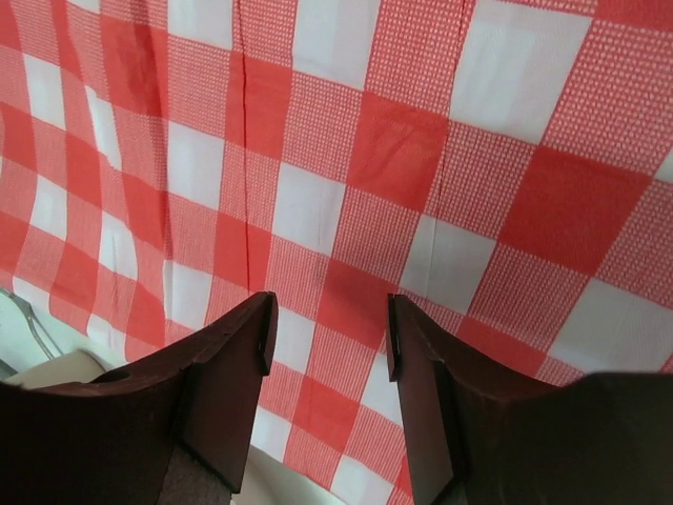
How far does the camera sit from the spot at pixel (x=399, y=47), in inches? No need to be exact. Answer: 5in
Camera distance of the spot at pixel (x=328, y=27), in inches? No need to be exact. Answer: 5in
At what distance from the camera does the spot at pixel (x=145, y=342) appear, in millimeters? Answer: 244mm
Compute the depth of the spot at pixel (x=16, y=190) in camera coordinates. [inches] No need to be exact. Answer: 10in
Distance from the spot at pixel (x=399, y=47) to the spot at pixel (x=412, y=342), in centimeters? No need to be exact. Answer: 9cm
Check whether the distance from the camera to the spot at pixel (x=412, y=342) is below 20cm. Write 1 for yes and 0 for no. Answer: 1
